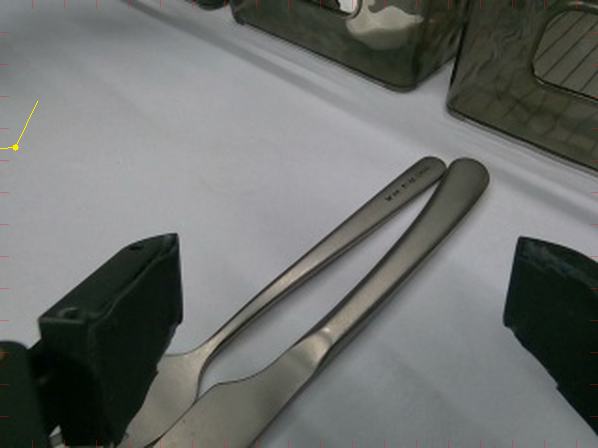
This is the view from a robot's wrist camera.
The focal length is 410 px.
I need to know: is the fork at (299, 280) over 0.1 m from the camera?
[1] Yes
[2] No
1
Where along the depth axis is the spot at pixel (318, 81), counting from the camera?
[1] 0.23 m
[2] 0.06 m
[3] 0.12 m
1
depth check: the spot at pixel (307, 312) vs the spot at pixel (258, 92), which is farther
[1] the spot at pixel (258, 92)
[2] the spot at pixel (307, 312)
1
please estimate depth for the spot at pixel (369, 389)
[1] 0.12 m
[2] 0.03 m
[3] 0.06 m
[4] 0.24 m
1
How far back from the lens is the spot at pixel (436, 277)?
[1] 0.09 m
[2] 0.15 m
2
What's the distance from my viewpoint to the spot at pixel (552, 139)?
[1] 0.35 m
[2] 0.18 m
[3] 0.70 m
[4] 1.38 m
2
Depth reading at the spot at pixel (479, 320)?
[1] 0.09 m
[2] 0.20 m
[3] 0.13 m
3
